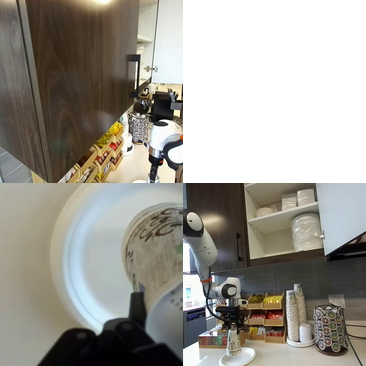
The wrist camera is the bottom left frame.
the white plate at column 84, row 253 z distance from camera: 33.2 cm.
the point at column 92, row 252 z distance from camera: 33.1 cm.
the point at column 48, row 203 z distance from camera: 32.0 cm.
